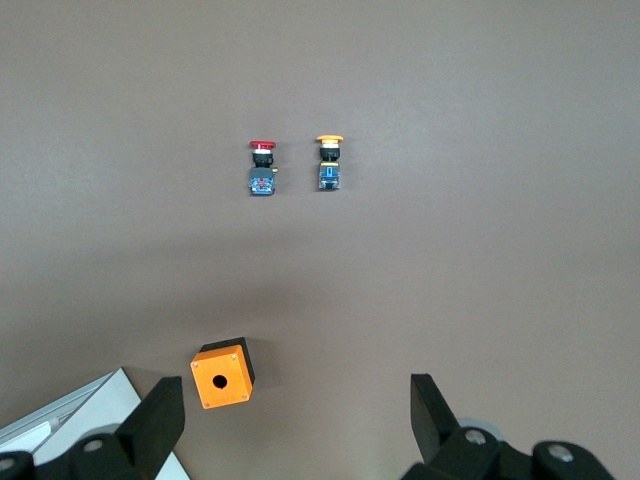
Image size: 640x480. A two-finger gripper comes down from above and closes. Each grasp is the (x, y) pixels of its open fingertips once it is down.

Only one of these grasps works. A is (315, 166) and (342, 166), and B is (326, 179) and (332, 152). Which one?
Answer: A

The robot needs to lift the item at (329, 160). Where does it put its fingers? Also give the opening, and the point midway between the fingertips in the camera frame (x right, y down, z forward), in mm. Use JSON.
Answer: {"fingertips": [[314, 163], [345, 163]], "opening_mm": 46, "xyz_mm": [11, -116, 574]}

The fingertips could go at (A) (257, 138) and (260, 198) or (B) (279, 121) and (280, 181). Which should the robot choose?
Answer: A

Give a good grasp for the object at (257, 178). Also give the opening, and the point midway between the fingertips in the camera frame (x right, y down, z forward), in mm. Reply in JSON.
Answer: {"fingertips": [[246, 168], [282, 169]], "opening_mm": 53, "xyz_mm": [-86, -108, 576]}

